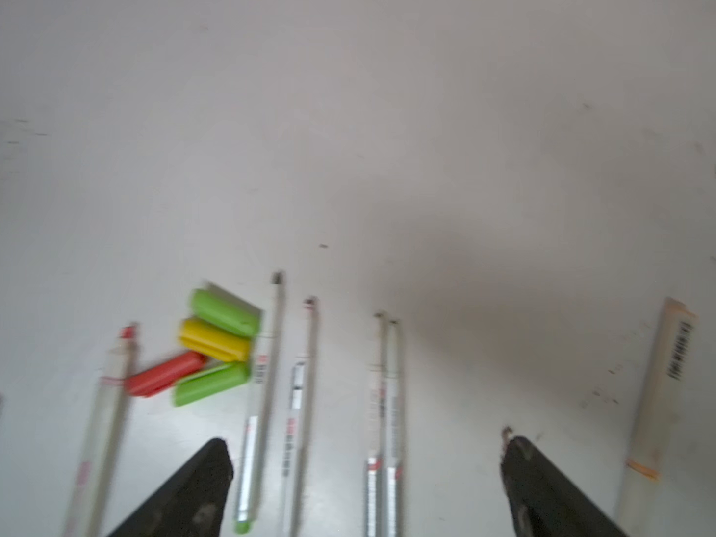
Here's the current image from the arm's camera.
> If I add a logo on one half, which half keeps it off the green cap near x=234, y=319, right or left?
Right.
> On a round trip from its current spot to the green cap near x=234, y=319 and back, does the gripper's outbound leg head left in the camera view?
Yes.
